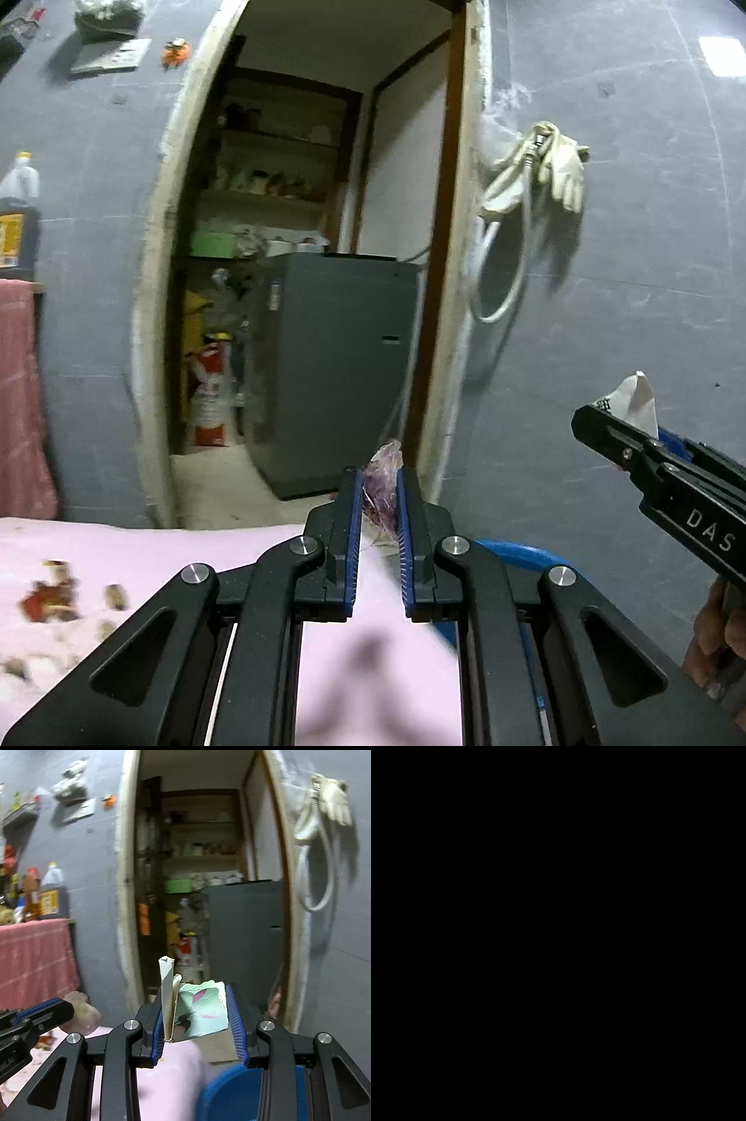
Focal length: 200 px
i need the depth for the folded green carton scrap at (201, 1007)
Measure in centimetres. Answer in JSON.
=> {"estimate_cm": 11.6}
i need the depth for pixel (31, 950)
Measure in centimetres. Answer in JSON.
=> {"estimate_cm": 46.3}
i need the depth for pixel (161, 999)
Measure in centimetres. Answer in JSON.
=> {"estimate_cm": 9.5}
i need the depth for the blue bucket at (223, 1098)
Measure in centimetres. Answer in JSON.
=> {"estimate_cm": 29.7}
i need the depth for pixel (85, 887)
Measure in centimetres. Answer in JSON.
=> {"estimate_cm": 72.0}
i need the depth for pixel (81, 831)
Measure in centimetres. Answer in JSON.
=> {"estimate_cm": 68.5}
